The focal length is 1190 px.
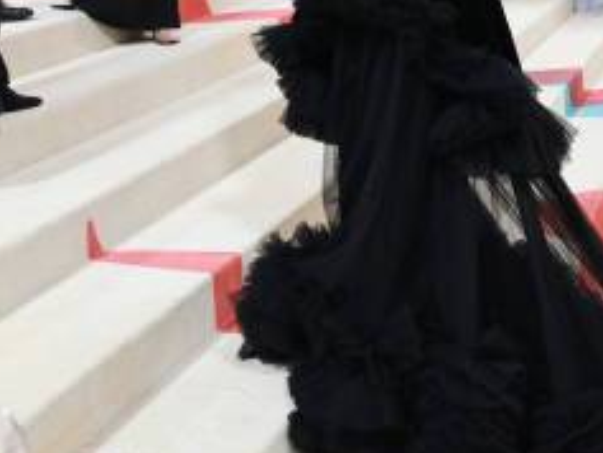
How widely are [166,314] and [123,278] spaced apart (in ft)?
0.75

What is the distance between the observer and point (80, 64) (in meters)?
3.62

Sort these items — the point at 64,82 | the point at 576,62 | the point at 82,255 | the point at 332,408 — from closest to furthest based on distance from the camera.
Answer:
the point at 332,408 < the point at 82,255 < the point at 64,82 < the point at 576,62

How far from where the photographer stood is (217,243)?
2807 mm

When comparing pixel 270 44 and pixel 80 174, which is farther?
pixel 80 174

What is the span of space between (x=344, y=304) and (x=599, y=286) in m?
0.49

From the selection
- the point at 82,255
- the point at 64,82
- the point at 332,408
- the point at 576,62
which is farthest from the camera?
the point at 576,62

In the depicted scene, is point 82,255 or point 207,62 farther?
point 207,62

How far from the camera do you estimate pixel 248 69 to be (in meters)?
4.10

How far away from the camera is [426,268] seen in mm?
2265

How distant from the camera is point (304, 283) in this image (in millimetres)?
2322

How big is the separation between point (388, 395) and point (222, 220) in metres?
0.96

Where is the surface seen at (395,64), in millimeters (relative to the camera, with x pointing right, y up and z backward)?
(178, 308, -2260)

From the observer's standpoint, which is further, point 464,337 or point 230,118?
point 230,118

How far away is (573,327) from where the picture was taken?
2.18 meters

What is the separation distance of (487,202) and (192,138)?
1.19 meters

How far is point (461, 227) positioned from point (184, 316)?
0.60 m

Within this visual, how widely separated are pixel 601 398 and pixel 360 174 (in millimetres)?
644

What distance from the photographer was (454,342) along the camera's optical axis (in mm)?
2171

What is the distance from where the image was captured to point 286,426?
2203mm

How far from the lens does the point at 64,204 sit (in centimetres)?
269

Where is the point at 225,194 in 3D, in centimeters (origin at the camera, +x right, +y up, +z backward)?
(-19, 9, -317)

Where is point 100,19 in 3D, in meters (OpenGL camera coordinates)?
(-0.63, 0.66, -3.84)
